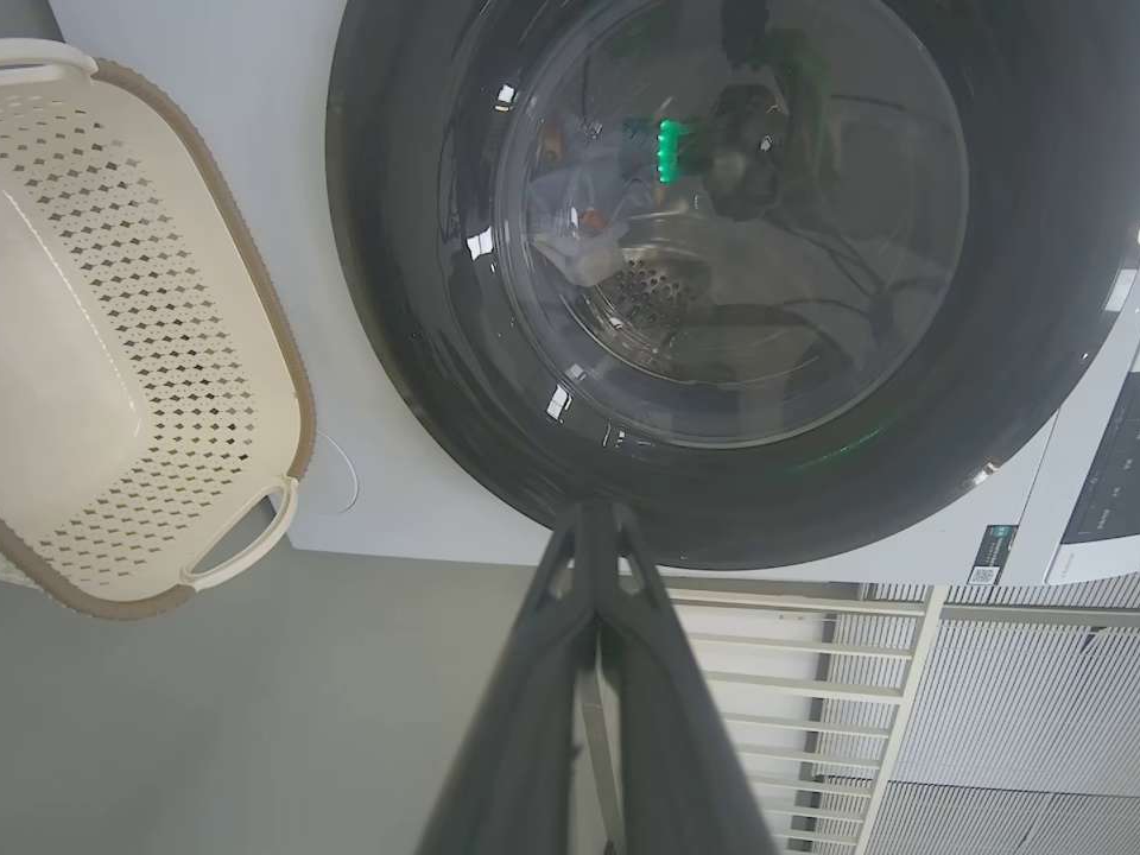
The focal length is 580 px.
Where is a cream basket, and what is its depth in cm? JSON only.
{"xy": [82, 396], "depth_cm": 40.8}
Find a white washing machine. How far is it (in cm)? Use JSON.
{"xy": [805, 268], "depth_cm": 36.6}
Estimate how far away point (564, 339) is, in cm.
43.0
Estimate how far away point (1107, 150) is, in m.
0.264
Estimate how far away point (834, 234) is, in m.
0.350
